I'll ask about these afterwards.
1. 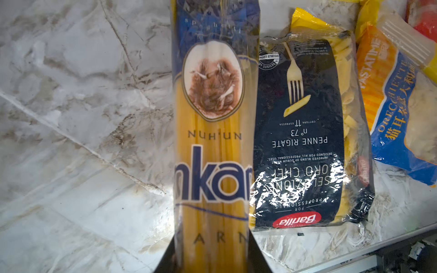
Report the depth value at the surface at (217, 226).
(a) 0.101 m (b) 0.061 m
b

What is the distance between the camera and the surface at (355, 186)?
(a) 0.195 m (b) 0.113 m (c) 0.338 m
a

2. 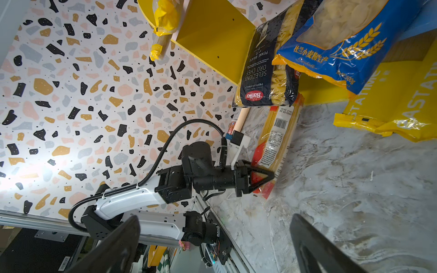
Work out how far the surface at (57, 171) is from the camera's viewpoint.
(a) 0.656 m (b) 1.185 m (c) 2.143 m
a

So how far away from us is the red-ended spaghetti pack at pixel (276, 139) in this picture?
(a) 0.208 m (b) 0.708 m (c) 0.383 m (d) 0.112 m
c

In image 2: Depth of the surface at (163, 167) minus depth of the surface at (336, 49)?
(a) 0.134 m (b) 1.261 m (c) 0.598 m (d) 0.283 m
c

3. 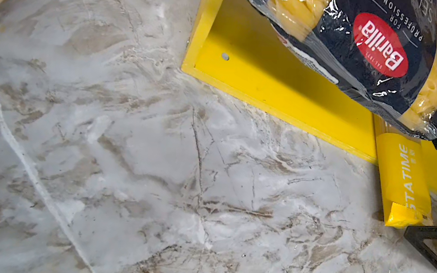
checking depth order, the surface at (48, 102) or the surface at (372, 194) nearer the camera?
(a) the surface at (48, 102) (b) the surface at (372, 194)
a

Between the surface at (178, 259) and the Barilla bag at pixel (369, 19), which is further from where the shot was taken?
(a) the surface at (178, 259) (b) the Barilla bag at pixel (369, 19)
a

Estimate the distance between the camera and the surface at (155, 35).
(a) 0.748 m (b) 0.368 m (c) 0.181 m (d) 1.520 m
b

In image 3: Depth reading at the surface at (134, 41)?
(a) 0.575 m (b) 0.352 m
b

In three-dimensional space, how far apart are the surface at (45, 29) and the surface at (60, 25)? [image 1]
0.016 m

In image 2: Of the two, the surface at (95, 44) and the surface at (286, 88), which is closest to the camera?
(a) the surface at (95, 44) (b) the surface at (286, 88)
b

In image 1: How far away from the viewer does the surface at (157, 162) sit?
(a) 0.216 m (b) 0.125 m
a

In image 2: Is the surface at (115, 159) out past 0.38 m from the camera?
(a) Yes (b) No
a

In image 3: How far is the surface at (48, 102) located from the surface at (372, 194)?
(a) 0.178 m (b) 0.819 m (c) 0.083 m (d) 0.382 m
d

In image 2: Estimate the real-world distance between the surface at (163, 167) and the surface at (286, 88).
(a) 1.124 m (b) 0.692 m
b

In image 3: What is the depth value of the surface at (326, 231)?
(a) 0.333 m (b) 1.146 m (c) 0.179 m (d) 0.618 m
a

